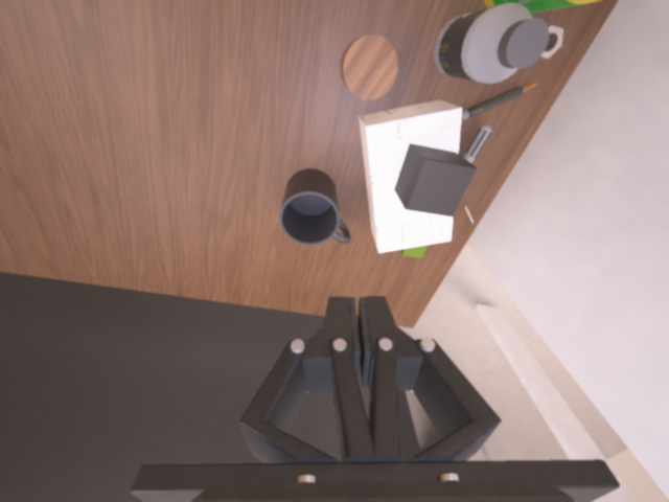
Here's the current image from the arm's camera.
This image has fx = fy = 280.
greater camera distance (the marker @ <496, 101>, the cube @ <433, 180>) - The marker
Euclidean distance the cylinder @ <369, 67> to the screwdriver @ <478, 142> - 172 mm
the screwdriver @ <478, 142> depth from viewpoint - 349 mm
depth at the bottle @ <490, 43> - 219 mm
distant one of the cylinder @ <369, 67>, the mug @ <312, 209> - The mug
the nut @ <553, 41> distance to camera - 298 mm
